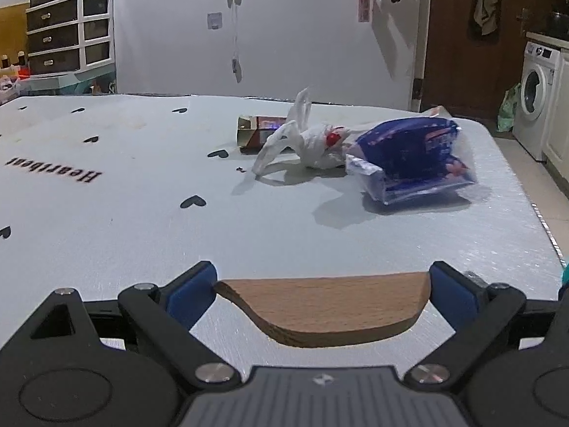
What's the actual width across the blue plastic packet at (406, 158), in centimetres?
approx. 8.1 cm
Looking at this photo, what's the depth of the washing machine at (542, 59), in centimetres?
approx. 224.2 cm
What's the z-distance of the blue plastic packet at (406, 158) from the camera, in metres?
approx. 0.366 m
